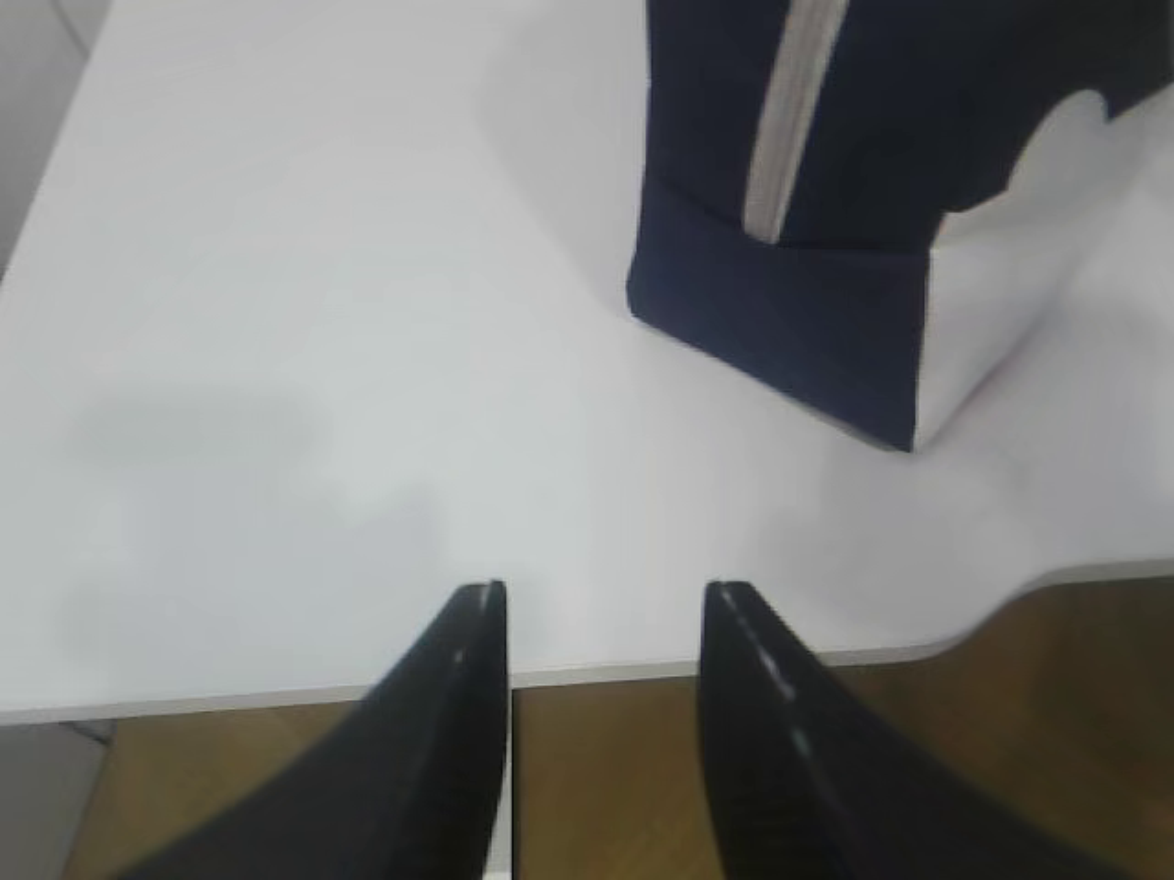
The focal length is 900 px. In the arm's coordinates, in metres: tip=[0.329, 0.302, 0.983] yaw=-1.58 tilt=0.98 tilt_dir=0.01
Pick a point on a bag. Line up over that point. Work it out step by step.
Bag: at (809, 292)
Where the gripper would land: (616, 875)
Error right in the image ≈ 0.063 m
Error up in the image ≈ 0.153 m
Image right, in the arm's axes = (cos(yaw), sin(yaw)) = (cos(-1.58), sin(-1.58)) = (-0.009, -1.000)
Image up, in the arm's axes = (-sin(yaw), cos(yaw)) = (1.000, -0.009)
Move = error right × image right + error up × image up = 0.063 × (-0.009, -1.000) + 0.153 × (1.000, -0.009) = (0.152, -0.064) m
New position = tip + move = (0.329, 0.302) + (0.152, -0.064) = (0.481, 0.238) m
Distance to move = √(0.152² + (-0.064)²) = 0.165 m
Lined up before the move (within 0.02 m)? 0.165 ≥ 0.02, so no
